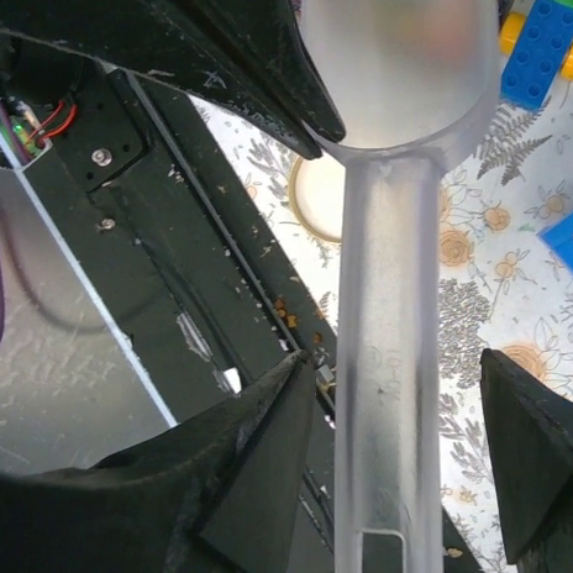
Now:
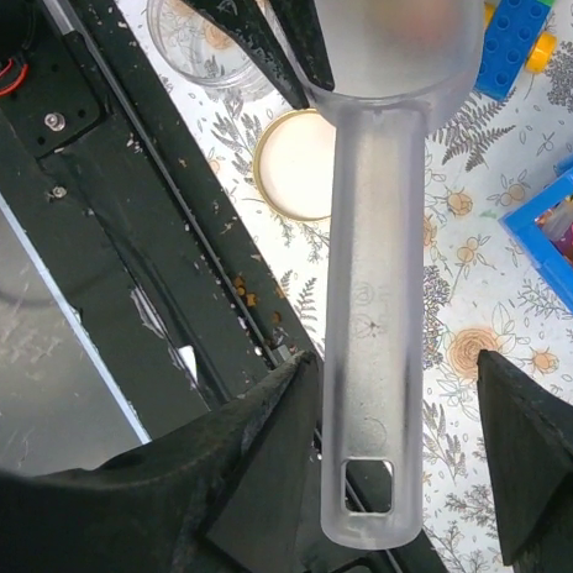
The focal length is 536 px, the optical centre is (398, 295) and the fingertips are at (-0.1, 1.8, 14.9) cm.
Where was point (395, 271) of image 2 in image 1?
[406, 309]
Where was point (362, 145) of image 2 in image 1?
[371, 195]
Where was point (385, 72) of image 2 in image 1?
[394, 118]
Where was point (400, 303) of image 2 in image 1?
[412, 336]
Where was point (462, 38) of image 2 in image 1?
[477, 77]
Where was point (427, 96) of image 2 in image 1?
[439, 141]
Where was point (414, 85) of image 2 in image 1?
[424, 131]
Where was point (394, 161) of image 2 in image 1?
[403, 207]
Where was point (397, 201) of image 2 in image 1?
[407, 244]
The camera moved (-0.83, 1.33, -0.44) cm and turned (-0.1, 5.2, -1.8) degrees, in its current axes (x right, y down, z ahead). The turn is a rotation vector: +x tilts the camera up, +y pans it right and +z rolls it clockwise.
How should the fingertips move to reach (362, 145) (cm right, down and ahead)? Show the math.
In image 1: (371, 195)
Lens distortion: small
Corrected for the turn = (371, 195) rotated by (0.1, -5.2, 1.8) degrees = (325, 192)
Disparity in y = 192 - 145 = 47 px
Pixels from centre = 192 - 295 = -103 px
Depth = (focal length * move down - pixels from centre * move ahead) / disparity = (536 * 1.33 - (-103) * (-0.44)) / 47 = (712.88 - 45.32) / 47 = 667.56 / 47 = 14.2 cm
Right of the camera = (x - centre x) * depth / focal length = (362 - 398) * 14.2 / 536 = -1.0 cm
Down from the camera = (y - centre y) * depth / focal length = (145 - 295) * 14.2 / 536 = -4.0 cm
Offset = (right, down, depth) - fingertips = (-1.0, -4.0, 14.2) - (-0.1, 1.8, 14.9) = (-0.9, -5.8, -0.7) cm
Between the fingers? no
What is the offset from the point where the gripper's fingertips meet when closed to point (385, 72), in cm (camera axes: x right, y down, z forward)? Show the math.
In image 1: (394, 118)
Lens distortion: small
Corrected for the turn = (394, 118) rotated by (0.1, -5.2, 1.8) degrees = (351, 115)
Disparity in y = 115 - 72 = 43 px
Pixels from centre = 115 - 295 = -180 px
Depth = (focal length * move down - pixels from centre * move ahead) / disparity = (536 * 1.33 - (-180) * (-0.44)) / 43 = (712.88 - 79.2) / 43 = 633.68 / 43 = 14.7 cm
Right of the camera = (x - centre x) * depth / focal length = (385 - 398) * 14.7 / 536 = -0.4 cm
Down from the camera = (y - centre y) * depth / focal length = (72 - 295) * 14.7 / 536 = -6.1 cm
Offset = (right, down, depth) - fingertips = (-0.4, -6.1, 14.7) - (-0.1, 1.8, 14.9) = (-0.3, -7.9, -0.2) cm
Between the fingers? no
